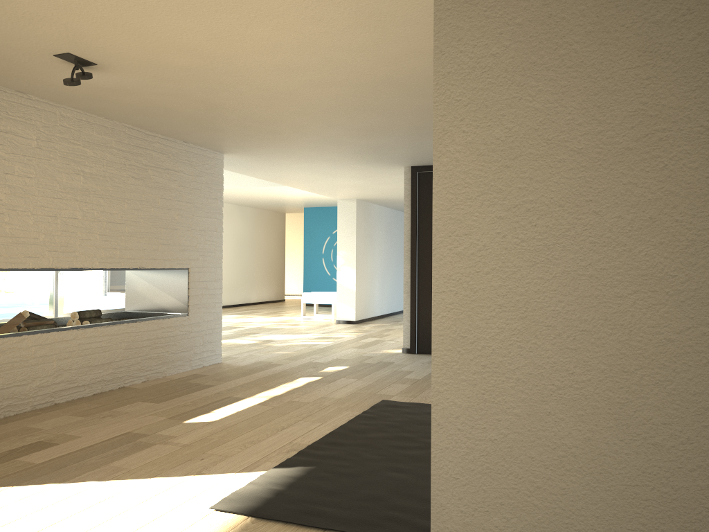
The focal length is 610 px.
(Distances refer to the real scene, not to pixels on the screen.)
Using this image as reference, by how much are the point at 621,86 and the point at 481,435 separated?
0.75 metres

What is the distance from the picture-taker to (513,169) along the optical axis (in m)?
1.26

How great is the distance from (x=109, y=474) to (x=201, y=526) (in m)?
0.74

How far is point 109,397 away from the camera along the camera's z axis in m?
4.19

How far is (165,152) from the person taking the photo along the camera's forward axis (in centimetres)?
498

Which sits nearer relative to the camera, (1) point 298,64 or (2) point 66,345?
(1) point 298,64

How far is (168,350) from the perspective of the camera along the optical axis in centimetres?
503

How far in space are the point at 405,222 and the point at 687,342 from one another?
5.31 m

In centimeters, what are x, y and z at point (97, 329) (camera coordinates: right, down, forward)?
(-180, 50, 430)

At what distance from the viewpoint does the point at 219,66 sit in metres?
3.22

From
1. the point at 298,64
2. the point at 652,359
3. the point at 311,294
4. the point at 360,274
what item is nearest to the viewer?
the point at 652,359

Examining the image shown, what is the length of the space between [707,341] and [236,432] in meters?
2.69

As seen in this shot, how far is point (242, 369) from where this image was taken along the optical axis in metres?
5.36

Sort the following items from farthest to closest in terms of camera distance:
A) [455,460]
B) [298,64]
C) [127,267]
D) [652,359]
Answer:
[127,267] > [298,64] > [455,460] > [652,359]

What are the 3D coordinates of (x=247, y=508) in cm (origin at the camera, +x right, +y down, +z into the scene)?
(-40, 93, 227)

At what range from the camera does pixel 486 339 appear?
1276mm

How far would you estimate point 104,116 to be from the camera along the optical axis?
4.32 m

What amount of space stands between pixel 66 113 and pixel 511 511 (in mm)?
3862

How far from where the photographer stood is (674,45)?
1155 millimetres

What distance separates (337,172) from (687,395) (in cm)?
593

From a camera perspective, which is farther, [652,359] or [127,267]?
[127,267]

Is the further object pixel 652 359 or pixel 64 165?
pixel 64 165

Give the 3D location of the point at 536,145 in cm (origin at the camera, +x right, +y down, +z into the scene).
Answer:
(37, -23, 124)
